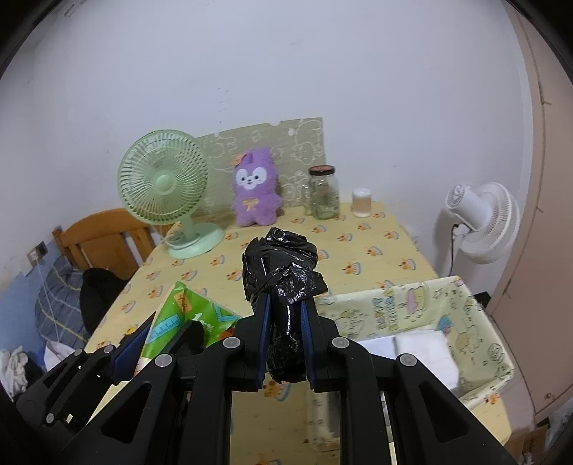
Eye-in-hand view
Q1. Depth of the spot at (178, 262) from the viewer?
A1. 51.5 centimeters

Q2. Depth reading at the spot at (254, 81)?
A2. 50.2 centimeters

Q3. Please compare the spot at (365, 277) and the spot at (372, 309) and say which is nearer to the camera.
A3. the spot at (372, 309)

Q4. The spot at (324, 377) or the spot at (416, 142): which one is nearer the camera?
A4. the spot at (324, 377)

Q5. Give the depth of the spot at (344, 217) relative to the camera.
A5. 59.8 centimeters

